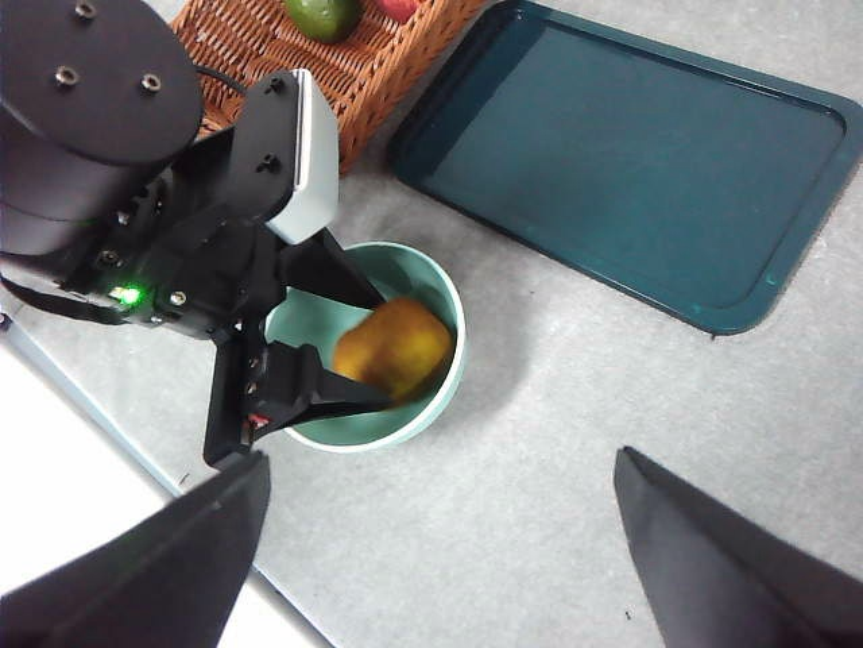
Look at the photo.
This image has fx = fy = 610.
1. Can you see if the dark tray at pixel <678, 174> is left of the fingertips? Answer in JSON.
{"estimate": false}
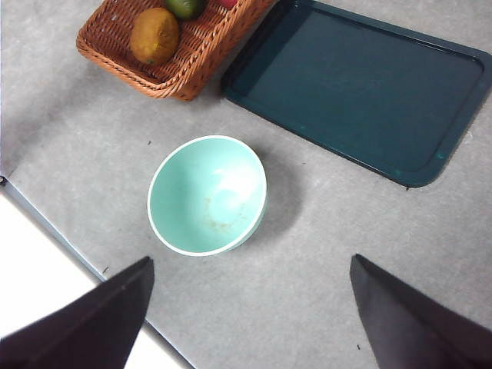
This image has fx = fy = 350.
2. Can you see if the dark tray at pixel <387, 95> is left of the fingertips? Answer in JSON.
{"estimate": false}
